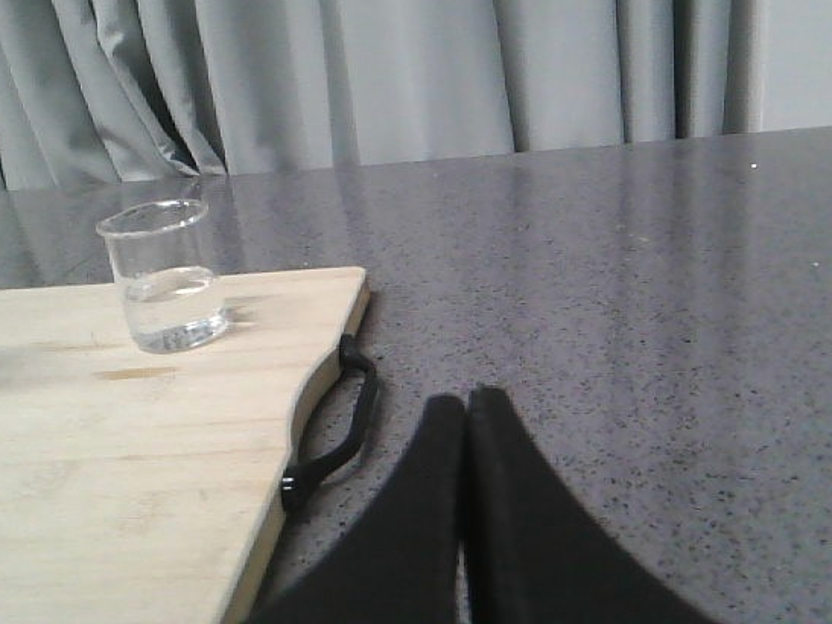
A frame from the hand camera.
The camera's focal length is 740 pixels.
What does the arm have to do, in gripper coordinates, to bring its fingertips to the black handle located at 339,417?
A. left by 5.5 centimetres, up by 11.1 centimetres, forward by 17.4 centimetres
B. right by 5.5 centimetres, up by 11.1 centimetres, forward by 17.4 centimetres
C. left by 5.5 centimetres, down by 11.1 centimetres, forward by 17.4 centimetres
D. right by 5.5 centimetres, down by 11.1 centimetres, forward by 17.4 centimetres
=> C
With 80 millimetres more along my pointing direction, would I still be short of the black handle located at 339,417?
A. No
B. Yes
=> B
